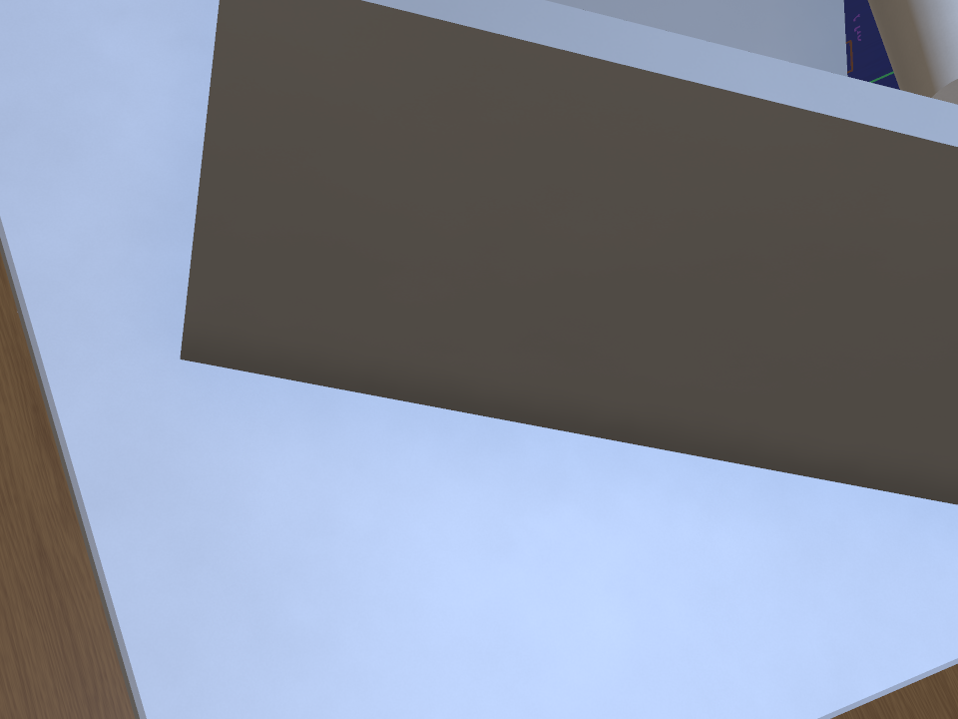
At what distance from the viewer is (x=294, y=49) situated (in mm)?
315

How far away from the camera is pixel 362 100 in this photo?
13.04 inches

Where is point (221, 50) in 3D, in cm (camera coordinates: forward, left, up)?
(31.8, 6.4, 7.7)

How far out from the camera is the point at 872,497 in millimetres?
537

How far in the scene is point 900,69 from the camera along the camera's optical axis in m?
0.480

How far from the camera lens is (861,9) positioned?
0.591 metres

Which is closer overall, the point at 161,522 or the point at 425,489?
the point at 161,522

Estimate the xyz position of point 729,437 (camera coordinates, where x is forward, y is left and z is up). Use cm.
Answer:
(50.4, -9.9, -3.1)

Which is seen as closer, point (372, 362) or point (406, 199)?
point (406, 199)

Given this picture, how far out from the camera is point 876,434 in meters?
0.489

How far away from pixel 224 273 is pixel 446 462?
0.124 m

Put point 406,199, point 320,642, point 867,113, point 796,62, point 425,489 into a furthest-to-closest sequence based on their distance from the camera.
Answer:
1. point 796,62
2. point 425,489
3. point 320,642
4. point 406,199
5. point 867,113

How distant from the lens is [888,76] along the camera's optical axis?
1.851ft

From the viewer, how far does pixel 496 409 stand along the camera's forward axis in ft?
1.641

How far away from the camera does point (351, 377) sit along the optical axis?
0.486 m

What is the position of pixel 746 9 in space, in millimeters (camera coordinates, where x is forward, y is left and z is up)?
(632, -133, 173)

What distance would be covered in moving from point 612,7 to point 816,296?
261 millimetres

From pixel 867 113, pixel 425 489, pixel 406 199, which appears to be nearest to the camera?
pixel 867 113

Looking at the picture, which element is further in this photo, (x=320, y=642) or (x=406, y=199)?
(x=320, y=642)

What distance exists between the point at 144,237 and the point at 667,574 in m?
0.244

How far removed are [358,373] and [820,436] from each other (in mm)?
181

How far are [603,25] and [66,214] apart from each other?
267 mm

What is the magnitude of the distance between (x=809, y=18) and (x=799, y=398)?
0.848 ft
